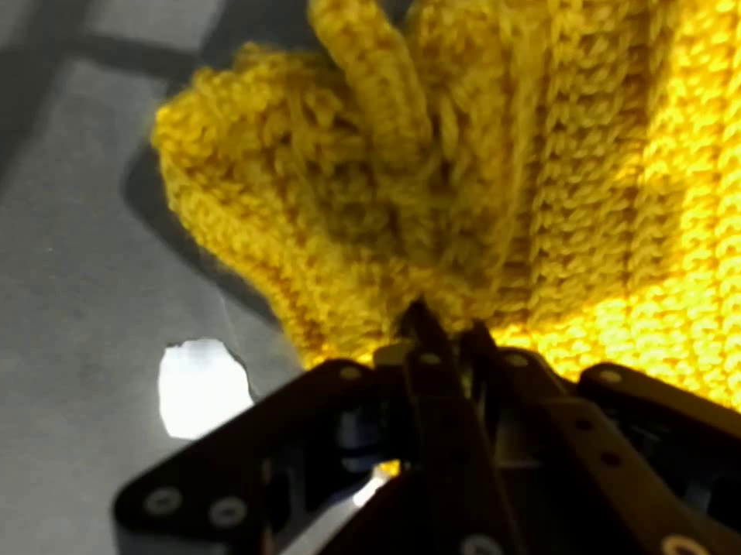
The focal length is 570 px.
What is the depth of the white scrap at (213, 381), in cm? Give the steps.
Real size ≈ 3.5 cm
Edges: (159, 400), (246, 371)
Size in the image = √((246 − 159)² + (400 − 371)²) = 92 px
Distance from the camera = focal length × real size / size in the image = 570 × 3.5 / 92 = 21.7 cm
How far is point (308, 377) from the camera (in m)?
0.119
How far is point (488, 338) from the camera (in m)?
0.141
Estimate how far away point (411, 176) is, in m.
0.144
